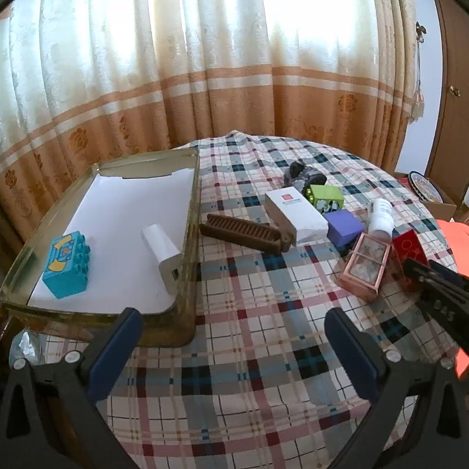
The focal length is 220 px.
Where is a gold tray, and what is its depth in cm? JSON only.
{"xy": [188, 231], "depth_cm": 17.5}
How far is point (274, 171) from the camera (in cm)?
34.7
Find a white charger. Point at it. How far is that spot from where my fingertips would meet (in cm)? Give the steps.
Where the fingertips would meet: pixel (232, 304), depth ~ 13.1 cm
White charger: pixel (163, 258), depth ~ 15.6 cm
Ahead = object depth - fingertip depth = 15.6 - 13.1 = 2.5 cm
Right of the fingertips ~ -5.0 cm
Down from the fingertips ~ -2.6 cm
Total distance = sqrt(ahead**2 + right**2 + down**2) = sqrt(2.5**2 + (-5.0)**2 + (-2.6)**2) = 6.2 cm
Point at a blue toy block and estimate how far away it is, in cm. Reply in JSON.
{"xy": [68, 265], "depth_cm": 16.2}
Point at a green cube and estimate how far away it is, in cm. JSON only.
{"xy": [325, 197], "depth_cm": 23.7}
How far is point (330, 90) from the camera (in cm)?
55.5
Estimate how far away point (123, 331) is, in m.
0.08
